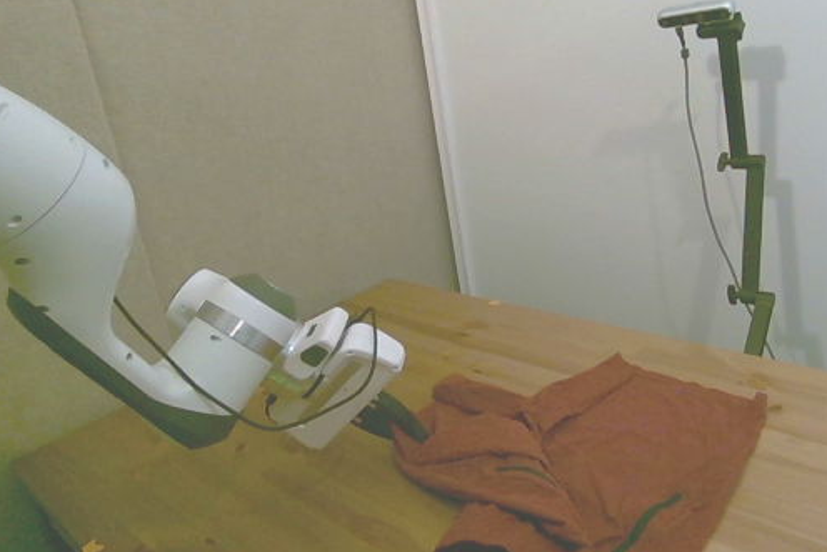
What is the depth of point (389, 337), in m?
0.783
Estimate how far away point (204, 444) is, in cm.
64.2
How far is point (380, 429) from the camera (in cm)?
82.5
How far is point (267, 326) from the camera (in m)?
0.667
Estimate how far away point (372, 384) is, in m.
0.779
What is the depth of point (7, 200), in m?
0.452
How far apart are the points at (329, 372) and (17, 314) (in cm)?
33.5
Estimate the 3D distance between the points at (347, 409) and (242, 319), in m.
0.213
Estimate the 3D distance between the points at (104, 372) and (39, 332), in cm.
6.5
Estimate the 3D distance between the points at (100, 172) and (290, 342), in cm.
31.9
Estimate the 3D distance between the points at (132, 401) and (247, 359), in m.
0.107
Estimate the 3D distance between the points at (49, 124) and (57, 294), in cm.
13.3
